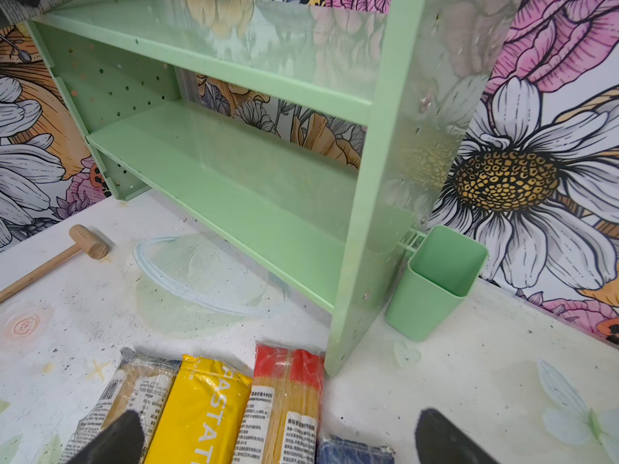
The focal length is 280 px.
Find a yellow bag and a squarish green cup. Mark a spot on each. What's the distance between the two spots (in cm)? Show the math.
Yellow bag: at (188, 460), depth: about 25.0 cm
Squarish green cup: at (444, 266), depth: about 34.7 cm
Difference across the image: about 32.8 cm
Depth difference = 34.7 - 25.0 = 9.7 cm
Straight-line distance = sqrt(difference across the image^2 + depth difference^2) = sqrt(32.8^2 + 9.7^2) = 34.2 cm
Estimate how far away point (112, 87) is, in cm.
46.4
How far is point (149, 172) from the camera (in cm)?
38.2
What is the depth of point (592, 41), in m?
0.252
